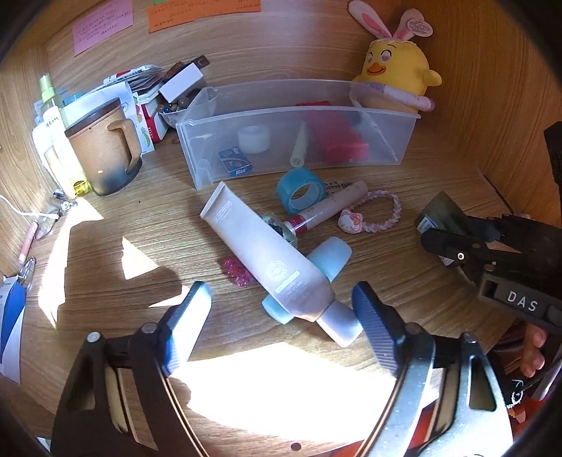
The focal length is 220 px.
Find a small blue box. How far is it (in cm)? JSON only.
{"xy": [234, 161], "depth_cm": 20.7}
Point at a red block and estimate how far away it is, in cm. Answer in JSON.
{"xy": [338, 135], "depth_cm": 20.1}
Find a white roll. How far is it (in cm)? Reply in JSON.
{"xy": [253, 139], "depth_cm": 19.1}
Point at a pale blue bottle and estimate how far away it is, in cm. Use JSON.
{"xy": [330, 256], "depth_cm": 14.1}
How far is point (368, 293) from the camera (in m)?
0.09
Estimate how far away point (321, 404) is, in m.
0.09
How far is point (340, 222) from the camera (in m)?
0.17
